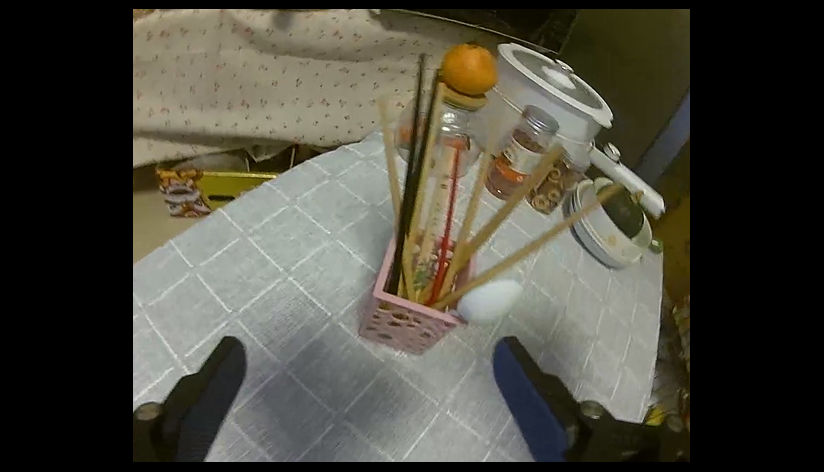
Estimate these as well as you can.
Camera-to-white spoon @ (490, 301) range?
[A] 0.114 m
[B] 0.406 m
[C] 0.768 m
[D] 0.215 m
[D]
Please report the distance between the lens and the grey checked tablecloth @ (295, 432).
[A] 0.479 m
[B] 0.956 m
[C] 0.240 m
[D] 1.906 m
[C]
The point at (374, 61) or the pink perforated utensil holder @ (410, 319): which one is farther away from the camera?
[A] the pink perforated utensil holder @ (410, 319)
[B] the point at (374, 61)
[B]
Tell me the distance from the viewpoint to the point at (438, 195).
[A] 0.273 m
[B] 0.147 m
[A]
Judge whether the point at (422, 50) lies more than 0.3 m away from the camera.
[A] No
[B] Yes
[B]
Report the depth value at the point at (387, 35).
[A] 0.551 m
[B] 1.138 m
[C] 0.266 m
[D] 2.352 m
[A]
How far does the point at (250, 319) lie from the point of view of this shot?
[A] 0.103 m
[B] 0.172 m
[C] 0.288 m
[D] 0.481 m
[C]
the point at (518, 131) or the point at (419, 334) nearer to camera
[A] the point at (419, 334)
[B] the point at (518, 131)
[A]
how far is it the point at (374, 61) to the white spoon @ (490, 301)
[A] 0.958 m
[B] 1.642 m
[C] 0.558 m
[C]
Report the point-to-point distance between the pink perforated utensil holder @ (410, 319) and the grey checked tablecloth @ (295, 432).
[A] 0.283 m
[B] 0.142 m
[B]
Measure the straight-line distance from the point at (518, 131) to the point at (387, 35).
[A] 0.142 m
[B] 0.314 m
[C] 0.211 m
[B]
